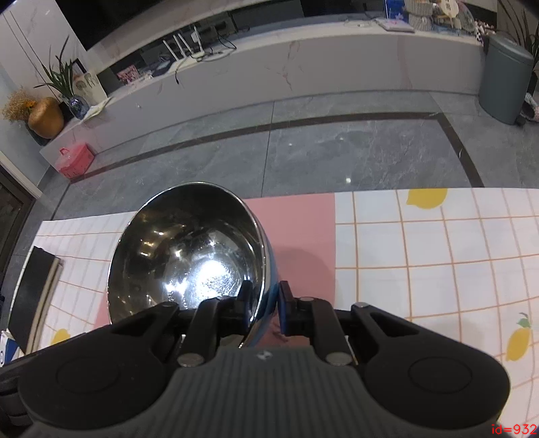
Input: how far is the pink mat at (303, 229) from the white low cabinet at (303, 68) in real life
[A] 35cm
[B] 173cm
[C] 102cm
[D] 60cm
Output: C
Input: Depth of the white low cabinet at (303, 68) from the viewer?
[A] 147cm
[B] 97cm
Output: B
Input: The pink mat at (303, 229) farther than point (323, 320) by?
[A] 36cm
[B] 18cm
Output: B
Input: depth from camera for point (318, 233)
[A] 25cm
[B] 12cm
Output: A
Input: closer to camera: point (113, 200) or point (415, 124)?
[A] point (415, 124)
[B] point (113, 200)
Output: A
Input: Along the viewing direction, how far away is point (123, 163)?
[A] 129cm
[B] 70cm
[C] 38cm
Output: A
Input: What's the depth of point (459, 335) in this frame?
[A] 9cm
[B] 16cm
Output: B
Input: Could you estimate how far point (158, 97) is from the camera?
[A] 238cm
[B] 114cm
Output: B
